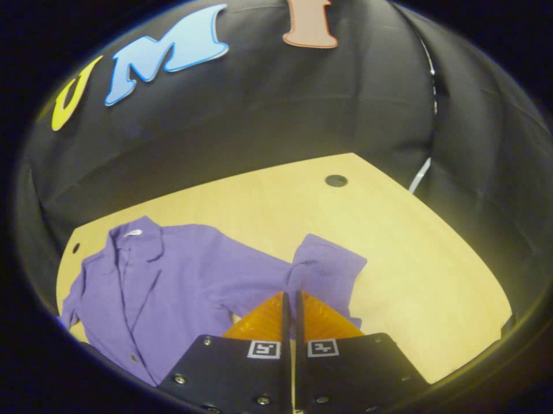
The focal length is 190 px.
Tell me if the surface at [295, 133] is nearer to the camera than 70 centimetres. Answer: yes
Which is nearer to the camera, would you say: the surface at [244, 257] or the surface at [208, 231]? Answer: the surface at [244, 257]
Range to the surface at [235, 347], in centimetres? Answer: ~6.1 centimetres
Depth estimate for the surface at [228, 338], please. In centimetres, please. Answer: ~6.8 centimetres
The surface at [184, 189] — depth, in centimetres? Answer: ~50.9 centimetres
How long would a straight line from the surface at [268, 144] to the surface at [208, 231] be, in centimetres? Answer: ~32.1 centimetres
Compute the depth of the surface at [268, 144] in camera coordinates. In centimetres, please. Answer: ~49.5 centimetres
